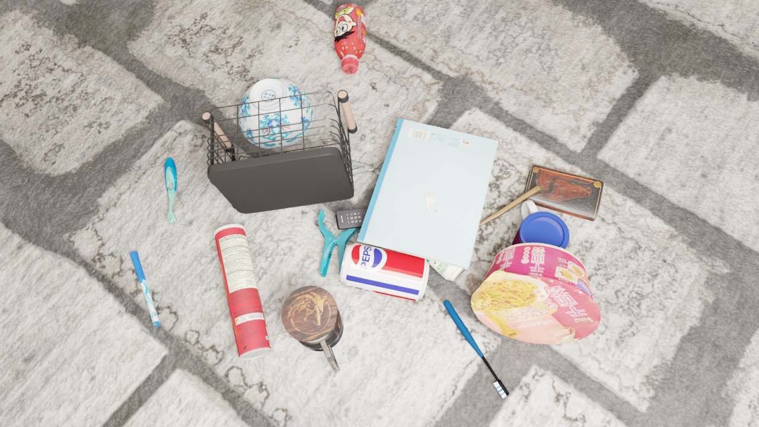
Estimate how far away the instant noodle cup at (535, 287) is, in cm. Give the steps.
Edge pixels: (470, 306), (598, 307)
Physical span ≈ 18.8 cm
Apparent span = sqrt((598 - 470)^2 + (307 - 306)^2) = 128 px
Focal length ≈ 540 px
Depth = focal length * physical span / apparent span = 540 * 18.8 / 128 = 79.3 cm
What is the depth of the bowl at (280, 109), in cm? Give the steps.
Edge pixels: (237, 113), (313, 113)
Physical span ≈ 13.9 cm
Apparent span = 313 - 237 = 76 px
Depth = focal length * physical span / apparent span = 540 * 13.9 / 76 = 98.8 cm
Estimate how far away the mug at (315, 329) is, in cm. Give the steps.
Edge pixels: (298, 288), (336, 372)
Physical span ≈ 13.8 cm
Apparent span = sqrt((336 - 298)^2 + (372 - 288)^2) = 92 px
Depth = focal length * physical span / apparent span = 540 * 13.8 / 92 = 81.0 cm
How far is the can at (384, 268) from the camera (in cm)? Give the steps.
Edge pixels: (342, 262), (427, 281)
Physical span ≈ 13.7 cm
Apparent span = sqrt((427 - 342)^2 + (281 - 262)^2) = 87 px
Depth = focal length * physical span / apparent span = 540 * 13.7 / 87 = 85.0 cm
